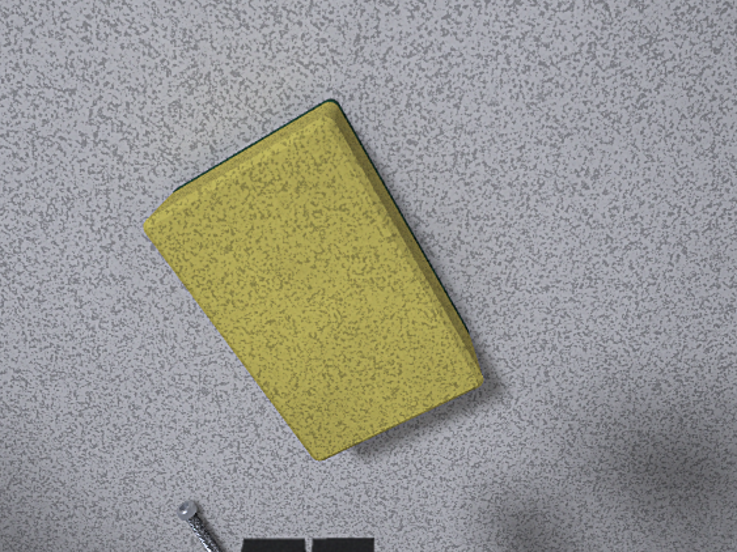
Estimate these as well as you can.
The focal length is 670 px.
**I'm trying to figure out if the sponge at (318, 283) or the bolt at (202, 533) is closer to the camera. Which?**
The sponge.

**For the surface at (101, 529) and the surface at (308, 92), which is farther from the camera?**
The surface at (101, 529).

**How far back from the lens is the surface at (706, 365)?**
Approx. 25 centimeters.

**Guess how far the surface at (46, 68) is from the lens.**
Approx. 20 centimeters.

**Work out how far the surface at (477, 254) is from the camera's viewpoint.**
Approx. 23 centimeters.

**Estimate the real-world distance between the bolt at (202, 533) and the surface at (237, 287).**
Approx. 13 centimeters.

